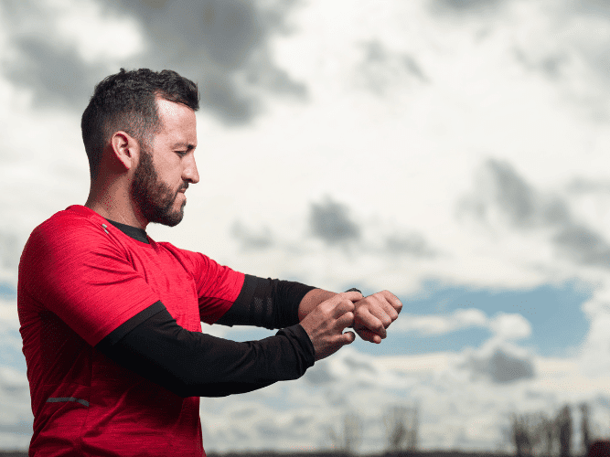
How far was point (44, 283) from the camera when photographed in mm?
2782

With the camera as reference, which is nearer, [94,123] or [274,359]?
[274,359]

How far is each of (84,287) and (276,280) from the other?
192cm

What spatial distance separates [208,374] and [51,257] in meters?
0.93

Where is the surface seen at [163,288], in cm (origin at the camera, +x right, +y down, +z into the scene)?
(-78, 33, 326)

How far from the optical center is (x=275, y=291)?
14.2 feet

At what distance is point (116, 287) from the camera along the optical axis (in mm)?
2712

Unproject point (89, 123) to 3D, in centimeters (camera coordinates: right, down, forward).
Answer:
(-130, -63, 360)

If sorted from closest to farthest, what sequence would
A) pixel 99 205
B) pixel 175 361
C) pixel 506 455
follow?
pixel 175 361
pixel 99 205
pixel 506 455

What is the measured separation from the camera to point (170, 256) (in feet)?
12.0

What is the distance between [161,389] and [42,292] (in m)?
0.73

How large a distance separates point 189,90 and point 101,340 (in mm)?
1689

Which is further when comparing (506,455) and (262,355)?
(506,455)

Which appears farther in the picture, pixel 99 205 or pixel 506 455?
pixel 506 455

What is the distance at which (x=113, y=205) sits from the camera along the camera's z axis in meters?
3.38

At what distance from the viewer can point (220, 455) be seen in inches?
1204

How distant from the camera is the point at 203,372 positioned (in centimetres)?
268

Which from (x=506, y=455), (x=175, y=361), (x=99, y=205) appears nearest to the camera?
(x=175, y=361)

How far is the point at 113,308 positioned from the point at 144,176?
3.13 feet

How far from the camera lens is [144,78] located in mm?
3596

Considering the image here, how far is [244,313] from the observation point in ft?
13.9

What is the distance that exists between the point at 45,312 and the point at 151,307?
24.3 inches

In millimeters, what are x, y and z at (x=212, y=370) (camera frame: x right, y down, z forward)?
(-418, 644, 2692)
